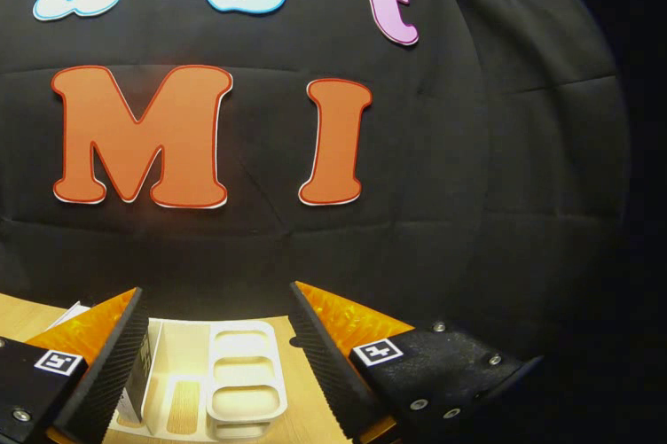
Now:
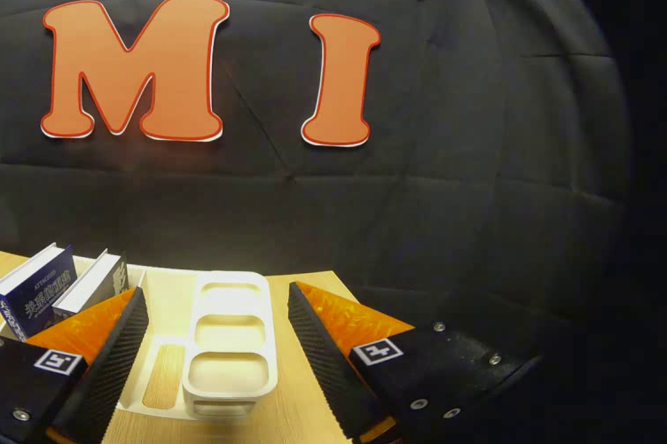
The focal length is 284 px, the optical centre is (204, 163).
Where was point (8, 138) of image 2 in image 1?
[20, 198]
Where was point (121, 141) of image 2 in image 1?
[132, 207]
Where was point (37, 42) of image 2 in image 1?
[46, 104]
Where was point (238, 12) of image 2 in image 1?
[240, 82]
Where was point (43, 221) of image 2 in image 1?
[54, 275]
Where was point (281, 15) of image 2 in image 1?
[280, 83]
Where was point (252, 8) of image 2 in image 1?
[253, 76]
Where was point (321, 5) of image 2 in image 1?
[317, 70]
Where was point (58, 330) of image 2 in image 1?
on the gripper
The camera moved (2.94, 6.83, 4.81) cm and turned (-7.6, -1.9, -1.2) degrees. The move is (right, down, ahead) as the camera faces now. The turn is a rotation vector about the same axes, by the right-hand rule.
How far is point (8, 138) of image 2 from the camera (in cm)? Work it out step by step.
Same point in image 1: (20, 198)
Lens distortion: too large to triangulate
Estimated depth ~ 52.0 cm
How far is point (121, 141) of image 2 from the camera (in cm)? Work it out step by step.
Same point in image 1: (132, 207)
Lens distortion: too large to triangulate
Estimated depth ~ 52.3 cm
